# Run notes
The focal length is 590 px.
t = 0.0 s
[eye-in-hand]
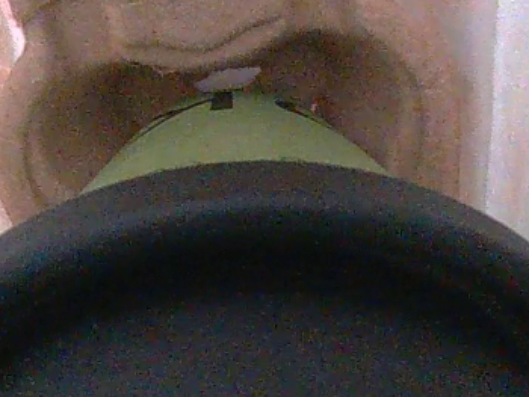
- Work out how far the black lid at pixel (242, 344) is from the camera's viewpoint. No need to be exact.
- 51 mm
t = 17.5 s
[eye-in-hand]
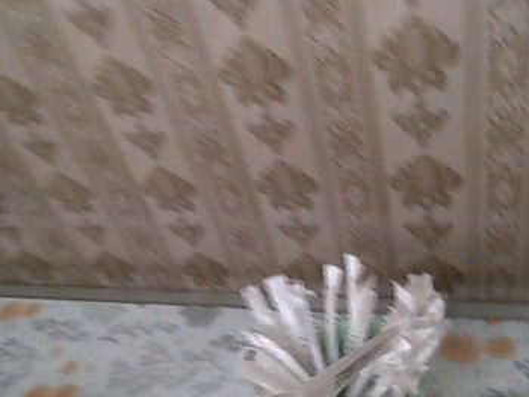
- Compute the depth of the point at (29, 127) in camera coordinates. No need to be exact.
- 670 mm
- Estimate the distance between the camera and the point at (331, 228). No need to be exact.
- 658 mm
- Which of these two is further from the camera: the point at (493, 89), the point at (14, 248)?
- the point at (14, 248)
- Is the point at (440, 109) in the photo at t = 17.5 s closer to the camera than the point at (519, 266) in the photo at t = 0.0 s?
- no
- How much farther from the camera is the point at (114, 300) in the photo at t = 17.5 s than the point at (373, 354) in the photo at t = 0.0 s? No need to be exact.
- 744 mm
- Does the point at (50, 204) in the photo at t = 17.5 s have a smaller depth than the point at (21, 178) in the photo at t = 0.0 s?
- no
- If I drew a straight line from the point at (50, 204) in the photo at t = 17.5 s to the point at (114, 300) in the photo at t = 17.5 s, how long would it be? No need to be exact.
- 156 mm
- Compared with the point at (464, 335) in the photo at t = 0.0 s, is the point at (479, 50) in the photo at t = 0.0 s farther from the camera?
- yes
